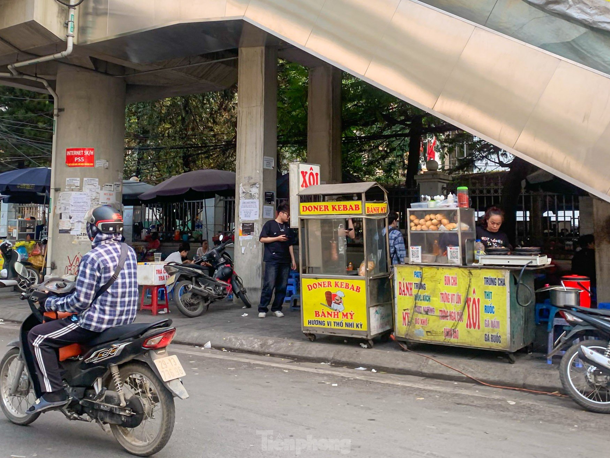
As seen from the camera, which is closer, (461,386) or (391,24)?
(461,386)

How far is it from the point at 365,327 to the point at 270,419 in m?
2.74

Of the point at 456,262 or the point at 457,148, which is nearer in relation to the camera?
the point at 456,262

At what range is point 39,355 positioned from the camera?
13.4 feet

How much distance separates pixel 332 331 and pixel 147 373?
13.1 ft

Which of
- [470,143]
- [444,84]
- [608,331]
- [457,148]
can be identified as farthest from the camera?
[457,148]

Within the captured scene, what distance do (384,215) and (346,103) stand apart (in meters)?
9.29

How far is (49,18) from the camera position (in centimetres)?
1061

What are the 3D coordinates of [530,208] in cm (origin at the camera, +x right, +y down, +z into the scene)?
(470, -43, 1222)

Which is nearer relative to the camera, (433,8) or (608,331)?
(608,331)

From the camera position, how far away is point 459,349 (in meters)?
7.36

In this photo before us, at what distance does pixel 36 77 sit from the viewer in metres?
13.3

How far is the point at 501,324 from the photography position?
657 centimetres

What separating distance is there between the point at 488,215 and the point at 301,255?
2.54m

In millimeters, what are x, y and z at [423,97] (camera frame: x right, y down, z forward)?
(1611, -1774, 7957)

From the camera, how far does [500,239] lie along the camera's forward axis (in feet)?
24.8

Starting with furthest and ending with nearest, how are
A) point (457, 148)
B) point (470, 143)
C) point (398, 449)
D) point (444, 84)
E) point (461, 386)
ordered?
point (457, 148)
point (470, 143)
point (444, 84)
point (461, 386)
point (398, 449)

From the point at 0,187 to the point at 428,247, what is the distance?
12.8 m

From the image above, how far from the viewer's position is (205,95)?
21.1 metres

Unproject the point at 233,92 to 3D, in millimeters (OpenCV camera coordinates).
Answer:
(-2445, -4665, 19994)

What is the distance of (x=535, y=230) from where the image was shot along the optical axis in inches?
481

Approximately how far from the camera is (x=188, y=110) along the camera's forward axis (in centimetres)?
2119

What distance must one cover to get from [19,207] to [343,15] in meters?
14.3
